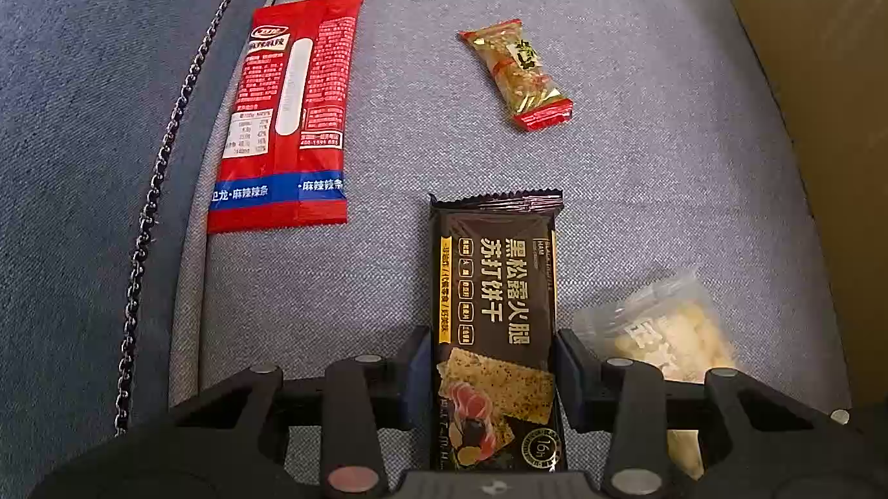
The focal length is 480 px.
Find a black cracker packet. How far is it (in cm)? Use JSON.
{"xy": [498, 417], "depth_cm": 13.4}
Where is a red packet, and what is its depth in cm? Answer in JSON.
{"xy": [279, 175], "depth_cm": 18.5}
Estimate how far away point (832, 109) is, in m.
0.196
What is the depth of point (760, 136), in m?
0.230
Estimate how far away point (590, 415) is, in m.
0.098
